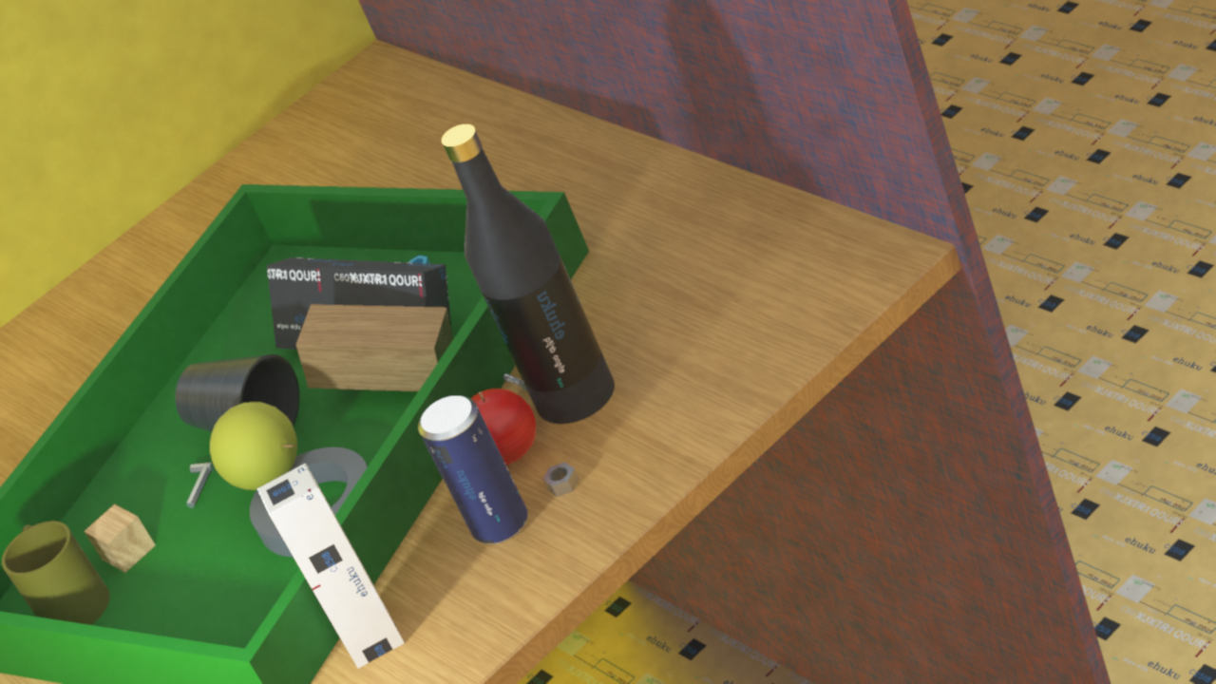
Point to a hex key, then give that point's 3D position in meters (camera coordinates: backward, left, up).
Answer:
[199,482], at (-2.292, 0.384, -0.132)

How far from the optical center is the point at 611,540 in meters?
2.059

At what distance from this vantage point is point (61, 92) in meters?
2.602

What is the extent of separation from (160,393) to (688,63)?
2.041 ft

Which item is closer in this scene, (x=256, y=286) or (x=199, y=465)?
(x=199, y=465)

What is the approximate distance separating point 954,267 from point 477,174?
462mm

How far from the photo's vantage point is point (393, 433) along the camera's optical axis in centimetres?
214.3

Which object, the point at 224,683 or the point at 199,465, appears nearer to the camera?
the point at 224,683

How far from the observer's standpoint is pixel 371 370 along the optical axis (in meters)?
2.262

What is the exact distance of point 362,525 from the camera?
209.6 cm

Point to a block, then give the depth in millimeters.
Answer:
[120,538], 2223 millimeters

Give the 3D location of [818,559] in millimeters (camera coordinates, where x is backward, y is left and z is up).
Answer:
(-2878, -249, -256)

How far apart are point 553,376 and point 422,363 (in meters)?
0.149

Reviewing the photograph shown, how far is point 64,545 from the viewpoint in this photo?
2.211m

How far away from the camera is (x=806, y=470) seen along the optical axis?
9.010 ft

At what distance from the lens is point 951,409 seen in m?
2.410

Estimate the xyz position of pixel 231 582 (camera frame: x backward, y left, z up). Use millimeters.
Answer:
(-2176, 336, -215)

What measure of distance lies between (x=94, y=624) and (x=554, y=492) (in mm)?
440

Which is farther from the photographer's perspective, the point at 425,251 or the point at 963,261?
the point at 425,251
